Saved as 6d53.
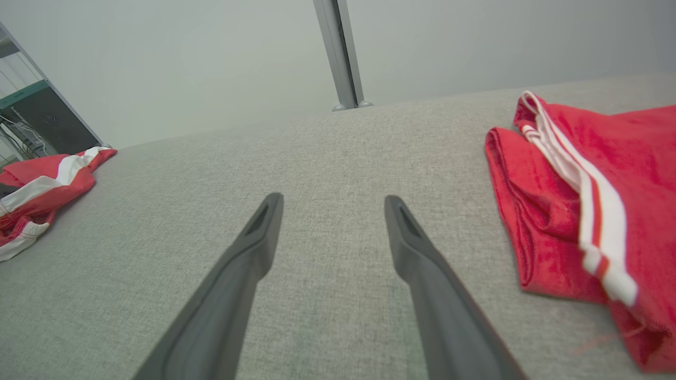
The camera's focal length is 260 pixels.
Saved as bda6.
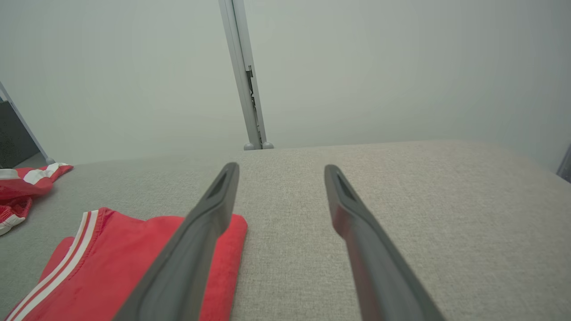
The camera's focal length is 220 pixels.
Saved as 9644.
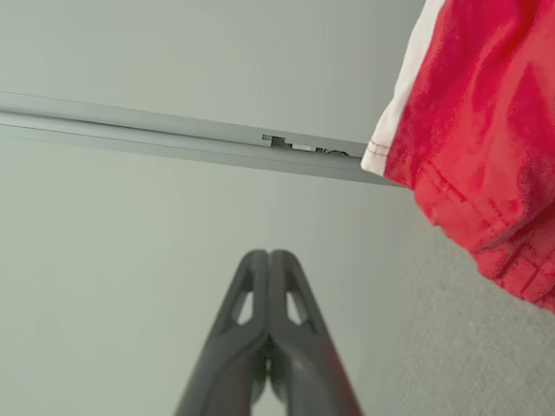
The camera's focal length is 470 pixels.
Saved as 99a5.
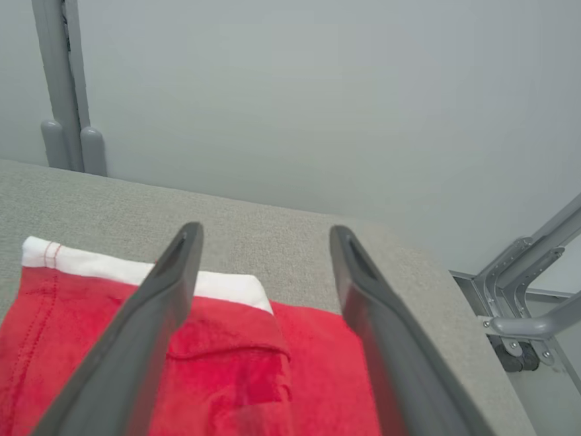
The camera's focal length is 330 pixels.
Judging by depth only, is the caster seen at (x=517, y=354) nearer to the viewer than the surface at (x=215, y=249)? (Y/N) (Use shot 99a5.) N
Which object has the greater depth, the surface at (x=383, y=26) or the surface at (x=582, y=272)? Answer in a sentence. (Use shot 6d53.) Depth comparison of the surface at (x=383, y=26) and the surface at (x=582, y=272): the farther is the surface at (x=383, y=26).
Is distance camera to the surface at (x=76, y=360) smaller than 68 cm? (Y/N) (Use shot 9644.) N
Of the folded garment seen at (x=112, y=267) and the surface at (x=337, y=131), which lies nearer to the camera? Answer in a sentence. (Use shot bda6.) Depth-wise, of the folded garment seen at (x=112, y=267) and the surface at (x=337, y=131), the nearer is the folded garment seen at (x=112, y=267).
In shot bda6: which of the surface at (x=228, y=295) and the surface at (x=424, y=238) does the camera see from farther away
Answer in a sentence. Comparing the surface at (x=228, y=295) with the surface at (x=424, y=238), the object at greater depth is the surface at (x=424, y=238).
